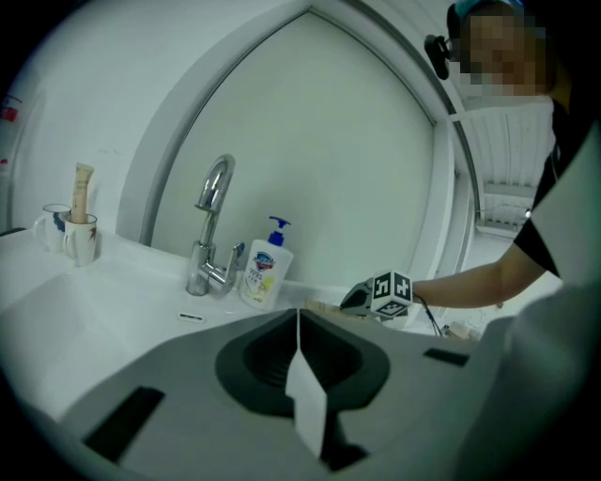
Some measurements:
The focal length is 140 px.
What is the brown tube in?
A white cup
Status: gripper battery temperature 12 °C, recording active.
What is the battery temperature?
12 °C
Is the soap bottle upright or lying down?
The soap bottle is standing upright.
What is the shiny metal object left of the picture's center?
A chrome faucet
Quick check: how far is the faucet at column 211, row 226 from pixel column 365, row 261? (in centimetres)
72.5
